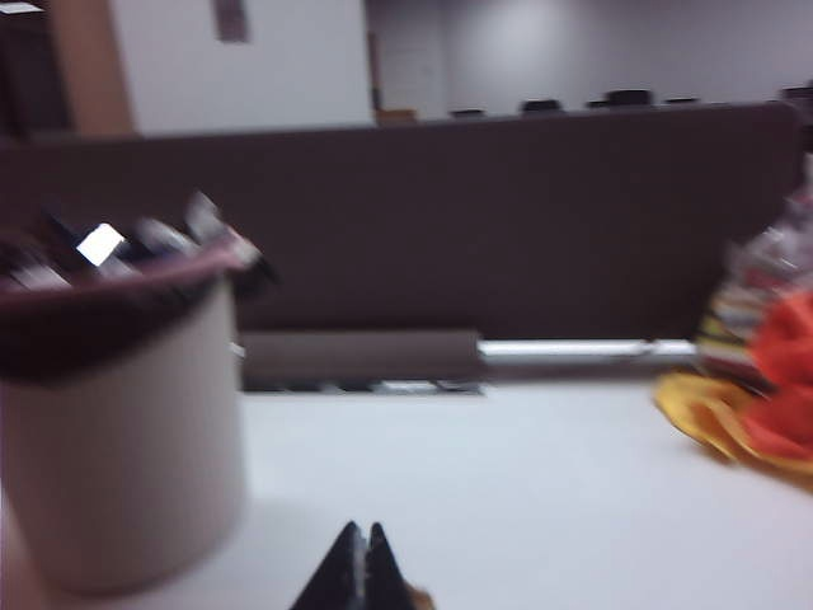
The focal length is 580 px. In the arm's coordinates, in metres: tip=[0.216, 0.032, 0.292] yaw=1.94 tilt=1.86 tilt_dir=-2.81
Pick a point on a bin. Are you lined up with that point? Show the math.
Bin: at (116, 421)
Where the gripper would land if lowered vertically: below the image
Error right in the image ≈ -0.224 m
Error up in the image ≈ 0.299 m
Image right, in the arm's axes = (cos(yaw), sin(yaw)) = (cos(1.94), sin(1.94)) = (-0.361, 0.933)
Image up, in the arm's axes = (-sin(yaw), cos(yaw)) = (-0.933, -0.361)
Move = error right × image right + error up × image up = -0.224 × (-0.361, 0.933) + 0.299 × (-0.933, -0.361) = (-0.198, -0.317) m
New position = tip + move = (0.216, 0.032) + (-0.198, -0.317) = (0.018, -0.285) m
Length of the move = √((-0.198)² + (-0.317)²) = 0.374 m
Lined up (within 0.02 m)? 0.374 ≥ 0.02, so no
